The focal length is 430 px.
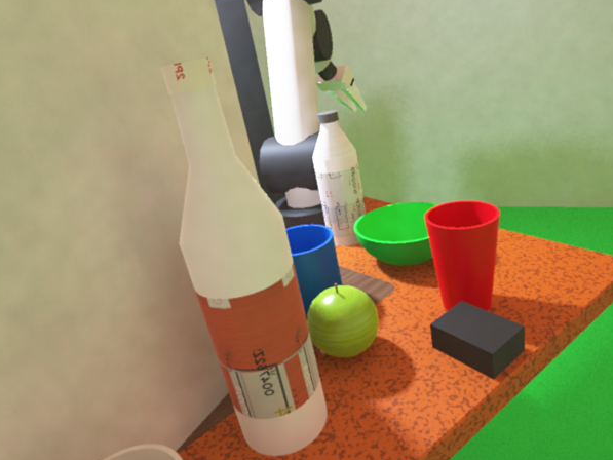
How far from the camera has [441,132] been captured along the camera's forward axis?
8.292 ft

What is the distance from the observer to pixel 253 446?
14.23 inches

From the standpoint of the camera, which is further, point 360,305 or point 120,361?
point 360,305

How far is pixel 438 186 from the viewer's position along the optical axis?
2.673 meters

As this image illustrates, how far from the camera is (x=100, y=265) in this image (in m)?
0.311

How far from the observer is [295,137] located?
0.742m

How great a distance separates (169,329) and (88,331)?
0.072 meters

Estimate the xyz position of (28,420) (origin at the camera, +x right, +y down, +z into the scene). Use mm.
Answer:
(-173, 119, 276)

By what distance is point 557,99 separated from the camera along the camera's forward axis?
7.159ft

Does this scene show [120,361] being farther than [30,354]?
Yes

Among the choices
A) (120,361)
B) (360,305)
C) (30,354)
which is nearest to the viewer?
(30,354)

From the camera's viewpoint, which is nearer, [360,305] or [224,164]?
[224,164]

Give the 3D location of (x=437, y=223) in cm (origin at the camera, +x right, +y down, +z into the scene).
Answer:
(14.6, -0.7, 47.9)

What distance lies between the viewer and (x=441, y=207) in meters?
0.478

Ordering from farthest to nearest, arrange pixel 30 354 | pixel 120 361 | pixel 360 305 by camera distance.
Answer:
pixel 360 305 → pixel 120 361 → pixel 30 354

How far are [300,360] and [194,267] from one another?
110 millimetres

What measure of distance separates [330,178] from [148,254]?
0.351m

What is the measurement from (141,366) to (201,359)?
6.5 cm

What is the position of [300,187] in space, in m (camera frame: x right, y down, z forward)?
(-0.011, -0.075, 0.763)

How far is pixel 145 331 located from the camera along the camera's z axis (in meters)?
0.346

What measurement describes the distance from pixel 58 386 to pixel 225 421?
15.7cm

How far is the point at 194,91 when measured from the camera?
0.268m

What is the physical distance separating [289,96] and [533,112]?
199.6cm
